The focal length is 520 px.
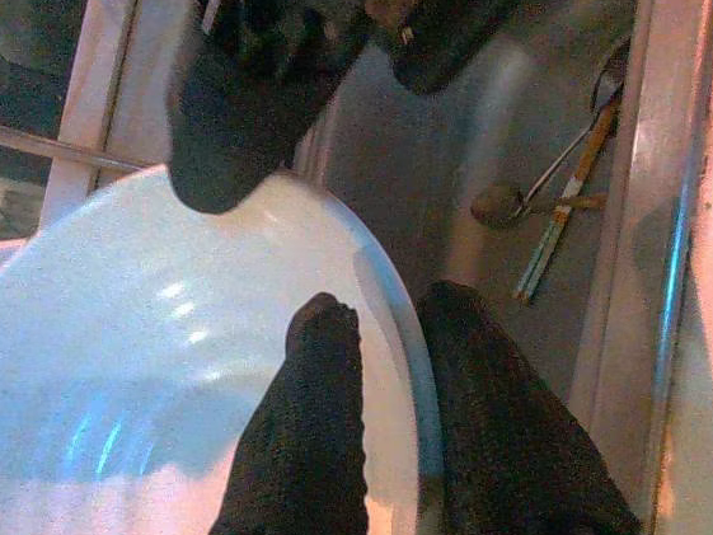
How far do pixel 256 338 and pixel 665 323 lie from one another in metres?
0.11

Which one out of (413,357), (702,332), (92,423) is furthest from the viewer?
(92,423)

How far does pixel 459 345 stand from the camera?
3.09 inches

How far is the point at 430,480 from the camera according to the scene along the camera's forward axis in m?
0.07

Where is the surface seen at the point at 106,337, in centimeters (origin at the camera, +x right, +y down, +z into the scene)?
(-8.1, 2.3, 16.4)

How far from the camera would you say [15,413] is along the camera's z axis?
0.514 ft

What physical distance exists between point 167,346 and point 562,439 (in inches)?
5.23

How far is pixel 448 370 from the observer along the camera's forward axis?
0.252 feet

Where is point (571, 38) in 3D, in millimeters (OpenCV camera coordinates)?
(174, -185, 418)

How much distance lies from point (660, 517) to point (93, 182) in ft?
1.57

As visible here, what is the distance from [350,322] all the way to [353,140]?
15.36 inches

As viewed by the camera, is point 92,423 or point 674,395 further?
point 92,423

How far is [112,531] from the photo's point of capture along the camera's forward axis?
6.03 inches

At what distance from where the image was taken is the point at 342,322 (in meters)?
0.09

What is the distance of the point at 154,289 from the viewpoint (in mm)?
160

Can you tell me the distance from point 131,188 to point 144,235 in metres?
0.01

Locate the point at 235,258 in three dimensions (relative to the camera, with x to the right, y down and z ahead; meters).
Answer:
(-0.035, -0.002, 0.147)

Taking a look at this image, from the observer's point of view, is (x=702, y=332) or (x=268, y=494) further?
(x=702, y=332)

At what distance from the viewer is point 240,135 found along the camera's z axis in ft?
0.32

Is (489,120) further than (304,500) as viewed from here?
Yes

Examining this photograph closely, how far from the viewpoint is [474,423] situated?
6.7 cm

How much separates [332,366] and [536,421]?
1.17 inches

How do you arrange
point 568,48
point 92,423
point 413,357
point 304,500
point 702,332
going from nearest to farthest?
1. point 304,500
2. point 413,357
3. point 702,332
4. point 92,423
5. point 568,48
